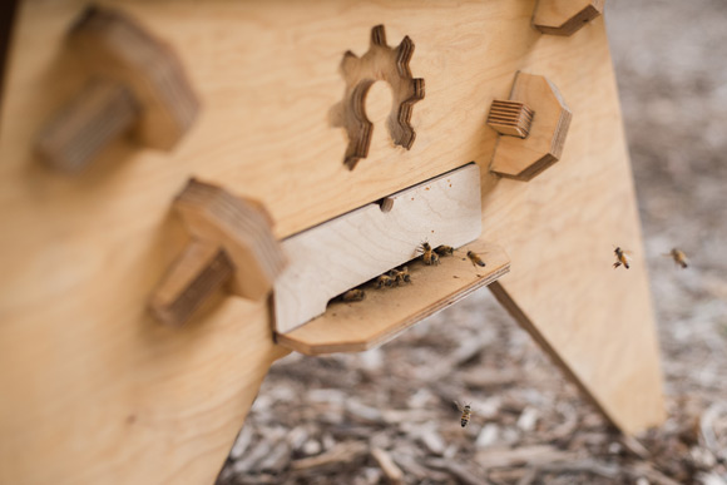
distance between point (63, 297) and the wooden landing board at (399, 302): 209 mm
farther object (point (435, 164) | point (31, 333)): point (435, 164)
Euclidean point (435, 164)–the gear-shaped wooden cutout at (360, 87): 100 mm
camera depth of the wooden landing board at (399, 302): 652 mm
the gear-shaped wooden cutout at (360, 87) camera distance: 620 mm
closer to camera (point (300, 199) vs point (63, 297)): point (63, 297)
